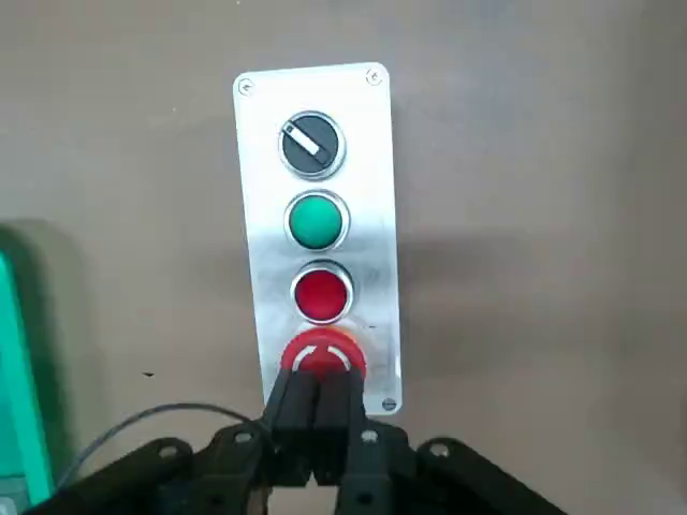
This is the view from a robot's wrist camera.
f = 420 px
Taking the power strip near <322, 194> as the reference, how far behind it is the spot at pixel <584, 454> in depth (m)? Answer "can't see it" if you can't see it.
can't see it
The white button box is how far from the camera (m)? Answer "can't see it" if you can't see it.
0.191
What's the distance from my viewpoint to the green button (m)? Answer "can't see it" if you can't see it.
0.185
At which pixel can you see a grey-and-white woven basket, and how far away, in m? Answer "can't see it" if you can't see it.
can't see it
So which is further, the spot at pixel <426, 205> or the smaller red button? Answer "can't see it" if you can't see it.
spot at pixel <426, 205>
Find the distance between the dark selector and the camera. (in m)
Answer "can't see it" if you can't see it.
0.174
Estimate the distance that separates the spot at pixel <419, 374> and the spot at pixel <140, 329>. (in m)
0.192
